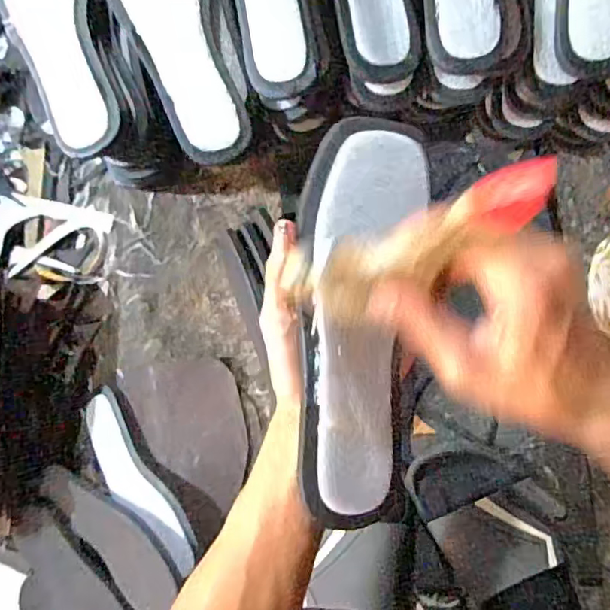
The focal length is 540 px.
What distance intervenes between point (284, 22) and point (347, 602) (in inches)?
20.39

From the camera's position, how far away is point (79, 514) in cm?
62.5

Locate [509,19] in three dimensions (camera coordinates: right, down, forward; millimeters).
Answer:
(170, -233, 428)

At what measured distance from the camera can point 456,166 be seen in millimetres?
572

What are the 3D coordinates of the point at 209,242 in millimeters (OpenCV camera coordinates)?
(-107, -74, 653)

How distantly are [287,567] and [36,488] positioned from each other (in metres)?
0.404

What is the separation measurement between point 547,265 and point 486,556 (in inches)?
13.80

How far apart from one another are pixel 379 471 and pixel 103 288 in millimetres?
468

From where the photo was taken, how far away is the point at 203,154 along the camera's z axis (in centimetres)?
49.4

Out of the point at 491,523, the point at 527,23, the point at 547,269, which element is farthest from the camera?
the point at 491,523

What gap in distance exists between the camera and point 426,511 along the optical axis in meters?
0.518

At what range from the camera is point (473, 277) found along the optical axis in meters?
0.250

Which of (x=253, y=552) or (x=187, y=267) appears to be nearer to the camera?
(x=253, y=552)

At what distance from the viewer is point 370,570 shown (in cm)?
50.0

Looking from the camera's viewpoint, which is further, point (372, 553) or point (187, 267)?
point (187, 267)

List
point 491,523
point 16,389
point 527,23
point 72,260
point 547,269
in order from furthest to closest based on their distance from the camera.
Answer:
point 72,260 > point 16,389 > point 491,523 > point 527,23 > point 547,269

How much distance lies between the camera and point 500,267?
237 mm

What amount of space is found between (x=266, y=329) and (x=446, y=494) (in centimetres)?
29.4

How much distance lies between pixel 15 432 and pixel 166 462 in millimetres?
161

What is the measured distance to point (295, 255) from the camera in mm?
319

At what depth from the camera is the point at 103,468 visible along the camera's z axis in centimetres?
63.7

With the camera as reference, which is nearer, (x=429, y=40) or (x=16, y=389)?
(x=429, y=40)

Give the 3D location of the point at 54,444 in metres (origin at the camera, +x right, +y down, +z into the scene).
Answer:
(-0.277, 0.157, 0.647)
